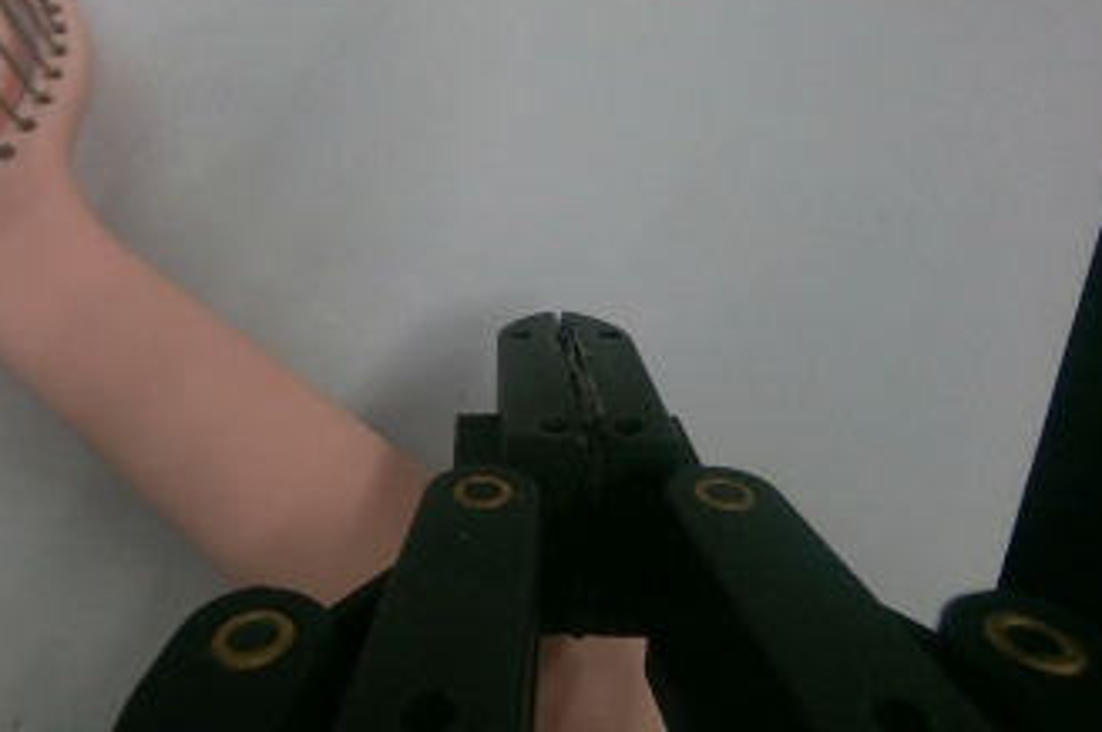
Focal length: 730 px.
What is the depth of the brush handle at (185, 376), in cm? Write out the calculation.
Physical span ≈ 2.0 cm
Edge pixels: (114, 464), (227, 326)
Span in the image = sqrt((227 - 114)^2 + (464 - 326)^2) = 178 px
Depth = focal length * physical span / span in the image = 730 * 2.0 / 178 = 8.2 cm
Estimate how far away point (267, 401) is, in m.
0.084
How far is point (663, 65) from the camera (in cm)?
14.5
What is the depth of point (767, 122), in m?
0.147
